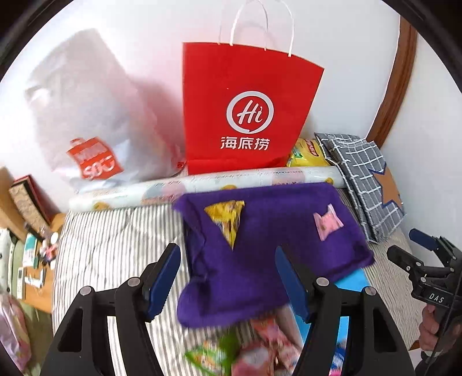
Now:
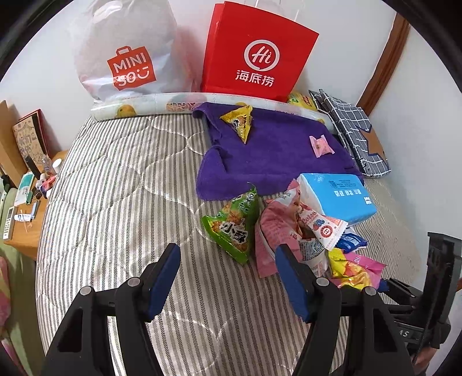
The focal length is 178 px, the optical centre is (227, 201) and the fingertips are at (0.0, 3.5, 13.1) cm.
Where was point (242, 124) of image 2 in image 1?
[227, 228]
